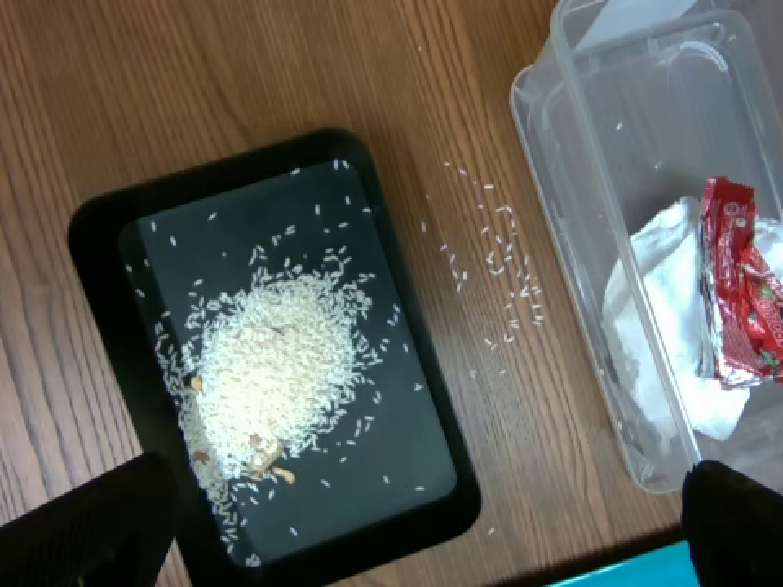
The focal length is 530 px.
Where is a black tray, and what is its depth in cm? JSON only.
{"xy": [331, 530], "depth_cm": 36.7}
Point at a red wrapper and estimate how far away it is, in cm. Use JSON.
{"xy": [760, 344], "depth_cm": 33.2}
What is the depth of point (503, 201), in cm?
37.6
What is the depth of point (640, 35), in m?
0.366
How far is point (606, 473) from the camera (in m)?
0.390
